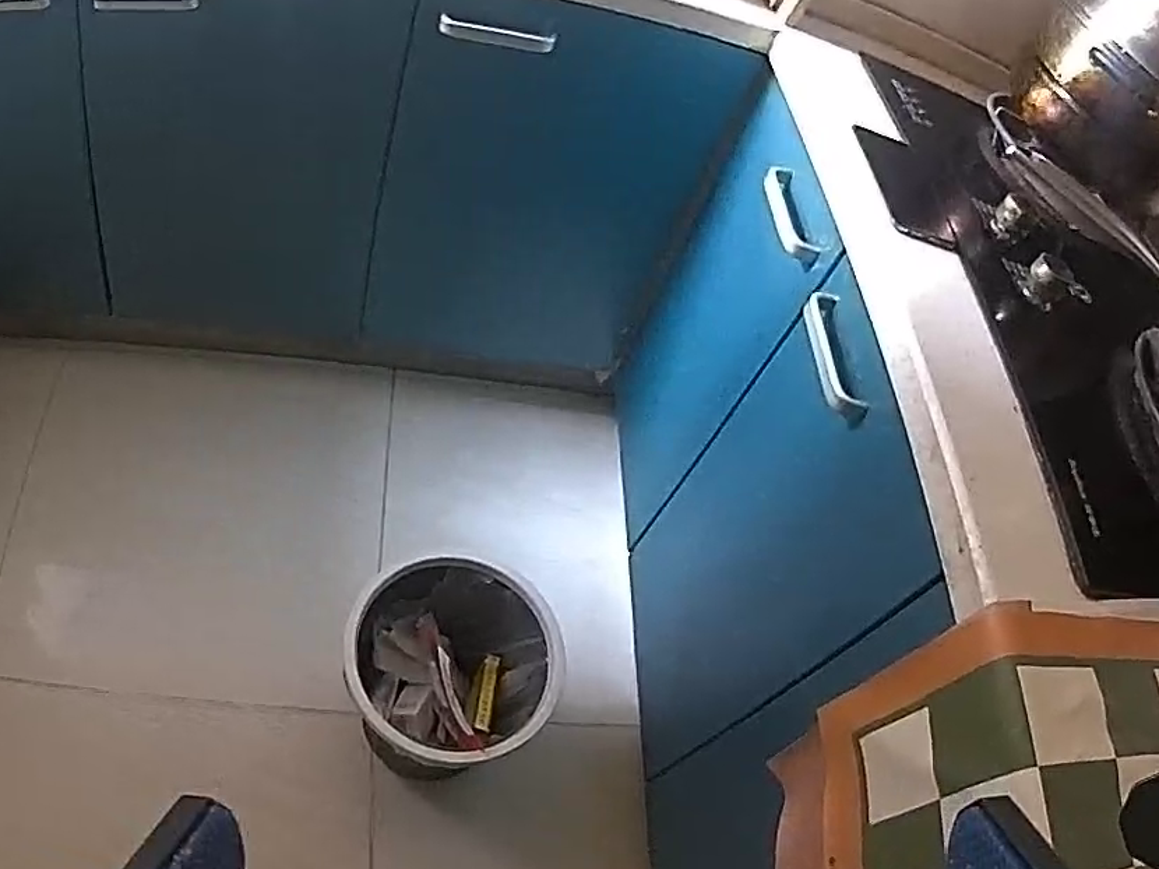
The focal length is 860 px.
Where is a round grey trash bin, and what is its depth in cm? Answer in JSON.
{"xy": [486, 614], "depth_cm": 100.3}
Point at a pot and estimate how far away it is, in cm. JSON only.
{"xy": [1145, 90], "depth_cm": 62.8}
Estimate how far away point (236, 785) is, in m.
0.989
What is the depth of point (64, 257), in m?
1.008
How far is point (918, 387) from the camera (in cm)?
58.3
